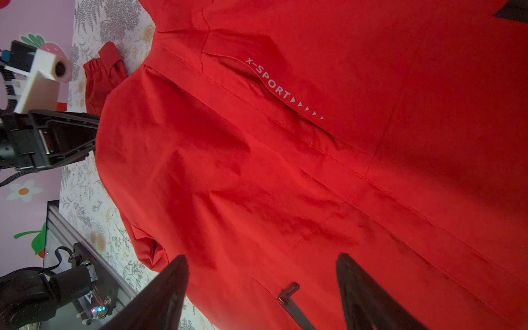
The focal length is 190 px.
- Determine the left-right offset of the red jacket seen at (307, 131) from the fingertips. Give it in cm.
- Right 4.4 cm
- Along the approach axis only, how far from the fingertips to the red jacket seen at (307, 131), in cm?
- 11.3 cm
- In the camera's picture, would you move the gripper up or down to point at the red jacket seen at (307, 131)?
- Up
